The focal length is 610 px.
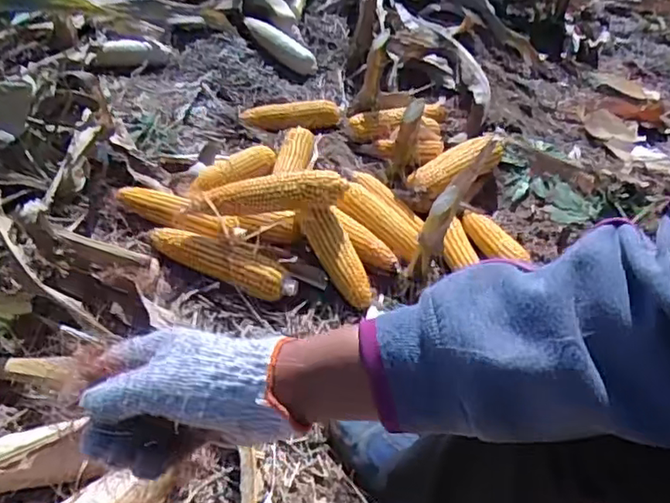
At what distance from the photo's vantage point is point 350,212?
102.3 centimetres

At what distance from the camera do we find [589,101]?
5.375 ft

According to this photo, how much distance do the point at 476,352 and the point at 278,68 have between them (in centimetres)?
128.0

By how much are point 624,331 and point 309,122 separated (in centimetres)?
106.2

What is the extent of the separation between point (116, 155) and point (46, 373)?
0.496 metres

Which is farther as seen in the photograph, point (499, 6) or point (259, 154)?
point (499, 6)

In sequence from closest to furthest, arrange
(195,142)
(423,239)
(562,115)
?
(423,239), (195,142), (562,115)

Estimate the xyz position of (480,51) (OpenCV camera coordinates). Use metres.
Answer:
(0.383, -0.528, 1.605)

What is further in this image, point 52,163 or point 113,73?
point 113,73

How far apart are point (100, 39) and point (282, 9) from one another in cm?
45.1

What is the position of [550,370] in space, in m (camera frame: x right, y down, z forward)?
(0.104, 0.058, 0.295)

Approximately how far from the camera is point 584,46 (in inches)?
74.34

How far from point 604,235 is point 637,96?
1654mm

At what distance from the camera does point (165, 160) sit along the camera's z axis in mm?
1106

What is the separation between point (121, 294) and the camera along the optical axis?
2.849ft

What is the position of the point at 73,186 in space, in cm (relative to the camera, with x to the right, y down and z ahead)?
(-37.2, -9.3, 86.4)

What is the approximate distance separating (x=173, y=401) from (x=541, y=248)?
2.820 ft

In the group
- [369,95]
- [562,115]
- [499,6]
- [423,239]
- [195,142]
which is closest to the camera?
[423,239]

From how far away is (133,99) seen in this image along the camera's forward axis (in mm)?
1295

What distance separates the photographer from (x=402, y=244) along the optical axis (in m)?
1.013

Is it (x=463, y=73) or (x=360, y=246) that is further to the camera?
(x=463, y=73)

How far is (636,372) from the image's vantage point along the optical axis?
0.293m

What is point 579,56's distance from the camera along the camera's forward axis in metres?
1.846
